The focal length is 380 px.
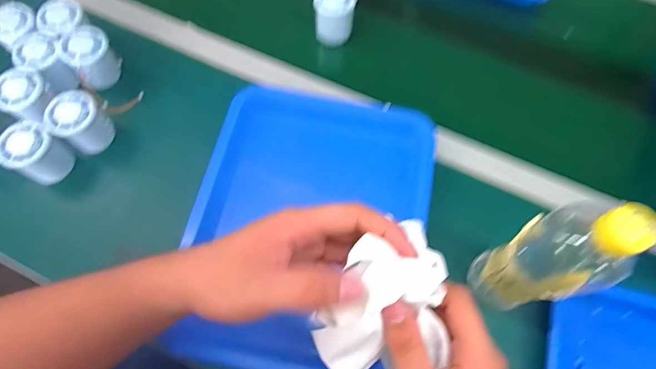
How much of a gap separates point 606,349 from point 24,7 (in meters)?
0.83

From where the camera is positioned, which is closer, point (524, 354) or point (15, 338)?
point (15, 338)

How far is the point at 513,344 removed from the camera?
1.368 feet

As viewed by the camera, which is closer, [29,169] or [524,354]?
[524,354]

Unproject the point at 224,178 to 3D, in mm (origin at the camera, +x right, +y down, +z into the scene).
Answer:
(-127, -7, 476)

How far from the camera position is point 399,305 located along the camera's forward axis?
245 mm

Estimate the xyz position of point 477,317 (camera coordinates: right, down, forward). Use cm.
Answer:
(9.7, 8.7, 24.2)

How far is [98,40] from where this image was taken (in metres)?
0.51

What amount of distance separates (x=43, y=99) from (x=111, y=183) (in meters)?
0.30

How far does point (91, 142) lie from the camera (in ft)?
1.60

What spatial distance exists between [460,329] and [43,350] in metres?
0.29

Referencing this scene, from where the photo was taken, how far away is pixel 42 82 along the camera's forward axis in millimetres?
487

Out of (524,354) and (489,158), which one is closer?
(524,354)

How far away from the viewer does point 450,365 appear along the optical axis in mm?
248

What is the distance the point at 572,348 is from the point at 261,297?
14.65 inches

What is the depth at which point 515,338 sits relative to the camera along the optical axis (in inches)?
16.43

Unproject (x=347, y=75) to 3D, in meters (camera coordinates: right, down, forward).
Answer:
(0.067, -0.362, 1.291)

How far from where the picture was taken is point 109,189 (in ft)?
2.52

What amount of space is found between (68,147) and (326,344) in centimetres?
41.6

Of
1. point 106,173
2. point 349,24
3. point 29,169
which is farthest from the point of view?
point 106,173

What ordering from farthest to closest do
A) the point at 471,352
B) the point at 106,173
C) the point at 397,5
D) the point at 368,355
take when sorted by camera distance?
the point at 397,5 > the point at 106,173 > the point at 368,355 > the point at 471,352

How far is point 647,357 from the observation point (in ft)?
1.32

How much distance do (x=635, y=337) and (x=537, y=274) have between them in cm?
21.0
